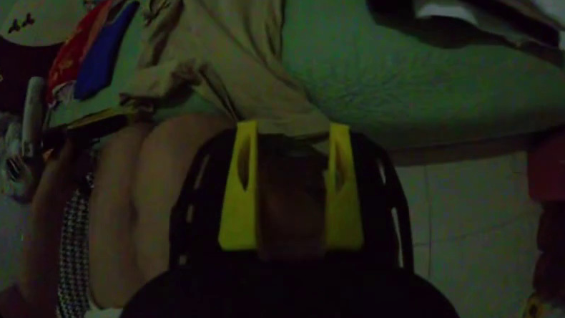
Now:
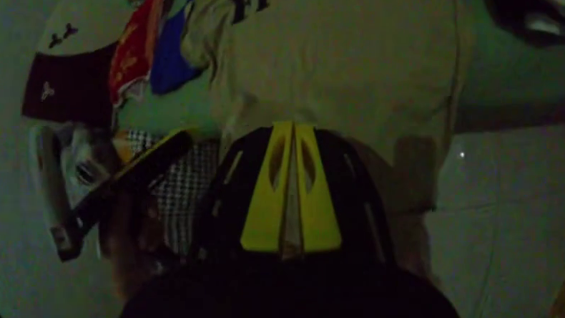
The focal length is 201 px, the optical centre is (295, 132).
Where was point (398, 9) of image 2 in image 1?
[263, 17]
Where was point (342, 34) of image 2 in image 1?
[210, 44]
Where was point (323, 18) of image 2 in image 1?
[202, 31]
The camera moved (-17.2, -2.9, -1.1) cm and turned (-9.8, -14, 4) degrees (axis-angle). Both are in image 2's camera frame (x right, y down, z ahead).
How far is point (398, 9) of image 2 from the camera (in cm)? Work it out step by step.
Match in image 1: (263, 17)
Lens distortion: too large to triangulate
Estimated depth ≈ 28.2 cm
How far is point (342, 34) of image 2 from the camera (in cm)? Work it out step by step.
Match in image 1: (210, 44)
Lens distortion: too large to triangulate
Estimated depth ≈ 33.8 cm
